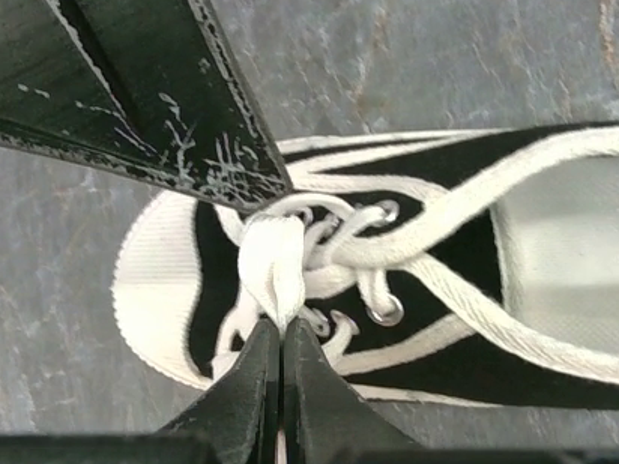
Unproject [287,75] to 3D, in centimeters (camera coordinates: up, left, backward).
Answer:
(6.5, 0.9, -24.9)

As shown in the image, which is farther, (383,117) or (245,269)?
(383,117)

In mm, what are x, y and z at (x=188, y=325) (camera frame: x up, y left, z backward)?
(-35, 45, -216)

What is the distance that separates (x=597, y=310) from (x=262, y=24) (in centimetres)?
17.6

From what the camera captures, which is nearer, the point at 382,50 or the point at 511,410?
the point at 511,410

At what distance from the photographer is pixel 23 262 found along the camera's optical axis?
0.315 m

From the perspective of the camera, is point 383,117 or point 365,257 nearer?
point 365,257

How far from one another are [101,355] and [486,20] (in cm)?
22.7

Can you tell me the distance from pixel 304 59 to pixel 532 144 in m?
0.132

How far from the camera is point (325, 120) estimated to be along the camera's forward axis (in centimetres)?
24.1

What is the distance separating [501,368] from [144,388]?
0.186 m

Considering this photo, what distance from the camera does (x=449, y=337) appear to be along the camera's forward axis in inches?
5.42

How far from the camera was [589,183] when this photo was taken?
16.2 centimetres

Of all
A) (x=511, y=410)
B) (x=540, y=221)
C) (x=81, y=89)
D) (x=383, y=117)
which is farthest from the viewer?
(x=383, y=117)

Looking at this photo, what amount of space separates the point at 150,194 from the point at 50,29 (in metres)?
0.176

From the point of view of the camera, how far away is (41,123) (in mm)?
112

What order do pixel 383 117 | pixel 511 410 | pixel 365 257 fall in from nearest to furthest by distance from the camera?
pixel 365 257, pixel 511 410, pixel 383 117

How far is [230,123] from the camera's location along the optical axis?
0.123 metres

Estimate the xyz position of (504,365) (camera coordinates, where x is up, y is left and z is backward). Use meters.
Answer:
(-0.031, -0.045, -0.138)

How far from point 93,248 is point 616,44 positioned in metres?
0.239

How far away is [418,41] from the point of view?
0.740 feet

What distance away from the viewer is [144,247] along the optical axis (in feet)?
0.748

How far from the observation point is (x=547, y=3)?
20.7cm
